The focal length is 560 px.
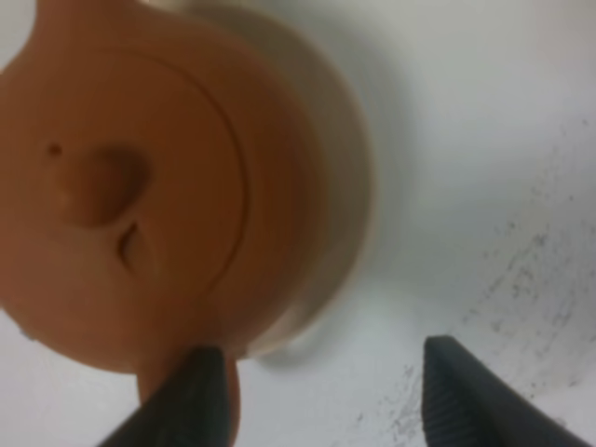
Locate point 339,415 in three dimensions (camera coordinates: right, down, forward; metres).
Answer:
(0.014, 0.060, 0.180)

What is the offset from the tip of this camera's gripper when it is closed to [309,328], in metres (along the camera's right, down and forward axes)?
(0.000, 0.002, 0.060)

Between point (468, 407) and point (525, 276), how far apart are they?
3.65 inches

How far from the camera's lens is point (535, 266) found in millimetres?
171

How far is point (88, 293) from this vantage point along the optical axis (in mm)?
116

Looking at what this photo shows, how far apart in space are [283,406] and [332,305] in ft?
0.121

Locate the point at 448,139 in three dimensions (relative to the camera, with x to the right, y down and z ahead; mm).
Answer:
(47, -27, 172)

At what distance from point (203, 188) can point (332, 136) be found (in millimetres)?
68

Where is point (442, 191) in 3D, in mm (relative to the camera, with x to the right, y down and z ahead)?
(45, -11, 173)

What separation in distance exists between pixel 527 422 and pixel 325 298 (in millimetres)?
96

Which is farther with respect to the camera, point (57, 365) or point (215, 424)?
point (57, 365)

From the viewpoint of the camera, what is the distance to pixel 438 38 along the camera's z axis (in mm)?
171

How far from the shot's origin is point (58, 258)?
0.115 m

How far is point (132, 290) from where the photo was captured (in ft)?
0.380

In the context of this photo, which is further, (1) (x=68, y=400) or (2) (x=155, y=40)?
(1) (x=68, y=400)

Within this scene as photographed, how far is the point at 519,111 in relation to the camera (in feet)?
0.556

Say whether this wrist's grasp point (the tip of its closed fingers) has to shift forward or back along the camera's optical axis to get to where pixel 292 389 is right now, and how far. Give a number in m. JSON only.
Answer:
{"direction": "forward", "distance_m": 0.062}

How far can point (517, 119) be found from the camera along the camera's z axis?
0.170 metres

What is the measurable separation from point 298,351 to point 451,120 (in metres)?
0.087

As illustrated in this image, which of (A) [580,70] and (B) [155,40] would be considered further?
(A) [580,70]

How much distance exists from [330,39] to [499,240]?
0.081m

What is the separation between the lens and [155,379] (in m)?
0.123

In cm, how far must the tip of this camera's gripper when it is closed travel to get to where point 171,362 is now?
3.2

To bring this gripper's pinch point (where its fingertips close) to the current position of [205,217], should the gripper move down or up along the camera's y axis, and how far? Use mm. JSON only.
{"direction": "up", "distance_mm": 33}

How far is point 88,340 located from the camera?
12.1 centimetres
